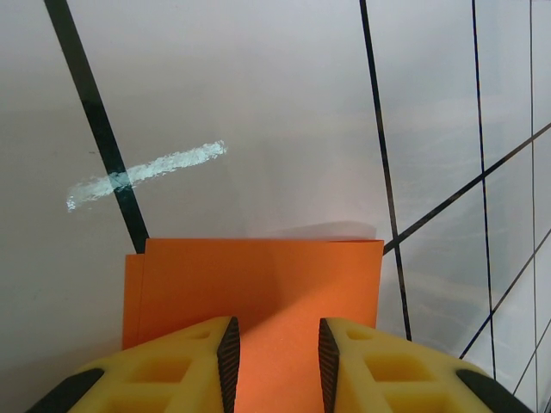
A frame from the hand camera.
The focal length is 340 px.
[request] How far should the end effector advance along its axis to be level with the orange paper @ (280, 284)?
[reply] About 0.014 metres, forward only.
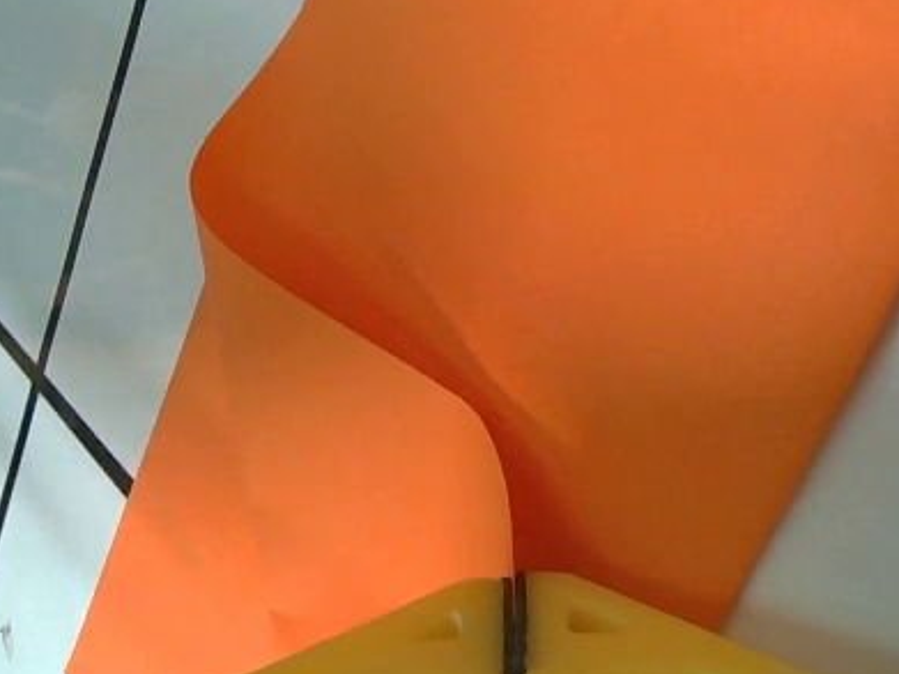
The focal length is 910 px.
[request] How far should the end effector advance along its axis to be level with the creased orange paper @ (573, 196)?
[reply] About 0.024 metres, forward only.
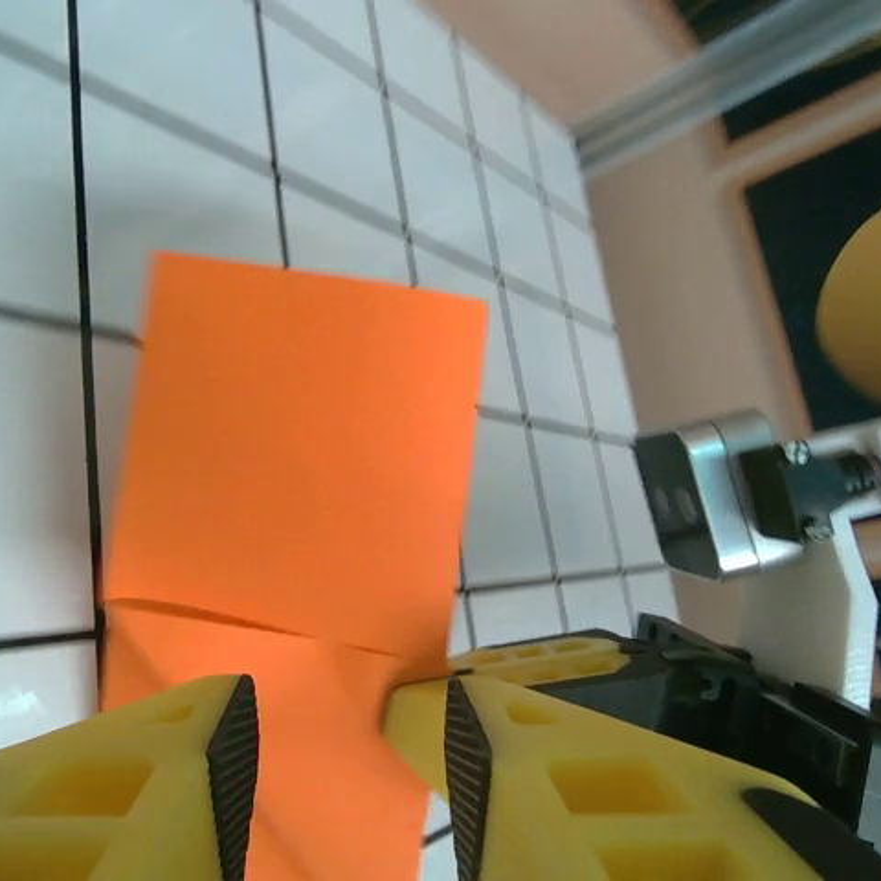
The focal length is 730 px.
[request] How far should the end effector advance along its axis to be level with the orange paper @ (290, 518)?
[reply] About 0.092 metres, forward only.
